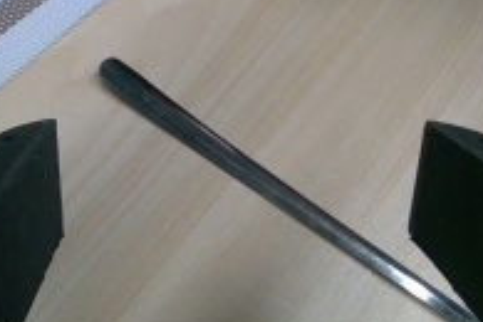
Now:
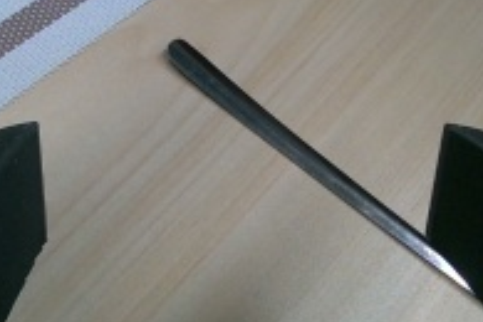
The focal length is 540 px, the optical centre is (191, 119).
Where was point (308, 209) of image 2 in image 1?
[251, 225]
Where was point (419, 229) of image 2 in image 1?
[371, 237]
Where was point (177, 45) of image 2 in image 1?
[109, 65]
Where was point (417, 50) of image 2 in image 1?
[363, 48]
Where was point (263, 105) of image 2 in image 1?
[203, 119]
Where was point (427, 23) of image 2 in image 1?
[373, 18]
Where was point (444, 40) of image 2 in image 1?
[391, 35]
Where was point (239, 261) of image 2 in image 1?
[179, 286]
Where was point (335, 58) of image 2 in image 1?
[278, 63]
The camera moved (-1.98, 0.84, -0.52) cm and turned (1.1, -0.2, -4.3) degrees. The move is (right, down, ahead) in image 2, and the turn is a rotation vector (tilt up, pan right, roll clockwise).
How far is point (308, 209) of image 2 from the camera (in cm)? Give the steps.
Match in image 1: (251, 225)
Lens distortion: small
Corrected for the turn = (251, 225) rotated by (-1.1, 0.2, 4.3) degrees = (245, 240)
Shift in x = 245 − 308 = -63 px
Pixels from centre = 245 − 191 = 54 px
Depth = (focal length × move right − pixels from centre × move ahead) ÷ shift = (540 × (-1.98) − 54 × (-0.52)) ÷ (-63) = (-1069.2 − (-28.08)) ÷ (-63) = -1041.12 ÷ (-63) = 16.5 cm
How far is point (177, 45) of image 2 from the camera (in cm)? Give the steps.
Match in image 1: (109, 65)
Lens distortion: small
Corrected for the turn = (109, 65) rotated by (-1.1, 0.2, 4.3) degrees = (115, 70)
Shift in x = 115 − 177 = -62 px
Pixels from centre = 115 − 191 = -76 px
Depth = (focal length × move right − pixels from centre × move ahead) ÷ shift = (540 × (-1.98) − (-76) × (-0.52)) ÷ (-62) = (-1069.2 − 39.52) ÷ (-62) = -1108.72 ÷ (-62) = 17.9 cm
